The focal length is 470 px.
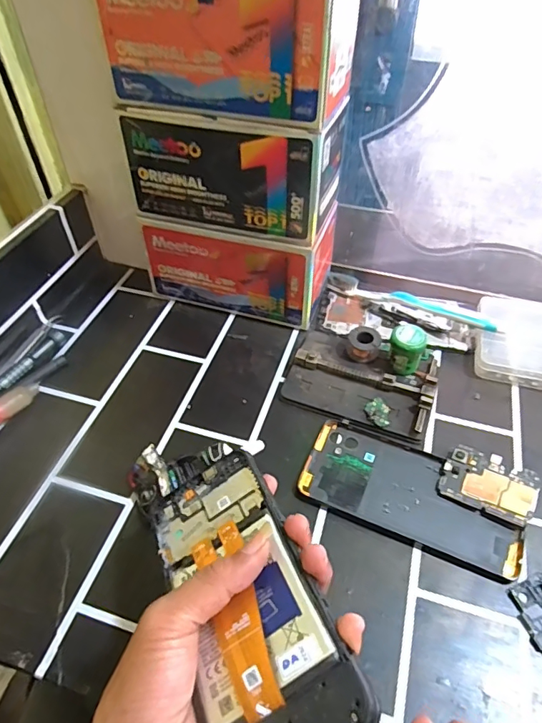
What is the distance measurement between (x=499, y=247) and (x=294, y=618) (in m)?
0.40

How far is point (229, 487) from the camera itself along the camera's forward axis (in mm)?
288

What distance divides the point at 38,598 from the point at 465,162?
483 mm

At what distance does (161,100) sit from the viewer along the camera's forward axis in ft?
1.22

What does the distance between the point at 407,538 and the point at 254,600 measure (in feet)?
0.52

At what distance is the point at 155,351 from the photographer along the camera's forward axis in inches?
18.51

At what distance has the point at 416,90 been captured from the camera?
399 millimetres

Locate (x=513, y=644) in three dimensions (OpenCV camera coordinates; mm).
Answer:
(152, 177, 297)

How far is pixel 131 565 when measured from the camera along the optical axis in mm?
340

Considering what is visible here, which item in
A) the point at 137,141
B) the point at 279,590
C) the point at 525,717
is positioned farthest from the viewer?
the point at 137,141

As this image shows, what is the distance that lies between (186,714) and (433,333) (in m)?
0.38

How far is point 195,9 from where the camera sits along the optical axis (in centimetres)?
32.2

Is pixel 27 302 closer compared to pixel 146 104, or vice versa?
pixel 146 104

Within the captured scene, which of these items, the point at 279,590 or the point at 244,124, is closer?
the point at 279,590

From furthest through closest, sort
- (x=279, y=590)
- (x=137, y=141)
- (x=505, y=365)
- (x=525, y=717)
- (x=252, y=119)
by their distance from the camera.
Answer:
(x=505, y=365) > (x=137, y=141) > (x=252, y=119) > (x=525, y=717) > (x=279, y=590)

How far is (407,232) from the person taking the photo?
0.49 meters

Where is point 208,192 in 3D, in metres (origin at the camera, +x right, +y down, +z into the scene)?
(-0.054, -0.146, 0.409)

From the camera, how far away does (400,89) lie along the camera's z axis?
401 millimetres

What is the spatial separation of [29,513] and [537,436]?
1.344 ft

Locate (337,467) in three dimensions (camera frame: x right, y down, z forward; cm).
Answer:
(5.3, 8.5, 37.8)

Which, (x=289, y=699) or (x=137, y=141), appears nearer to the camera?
(x=289, y=699)

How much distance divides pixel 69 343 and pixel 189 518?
0.875 ft

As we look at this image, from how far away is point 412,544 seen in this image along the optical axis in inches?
13.43
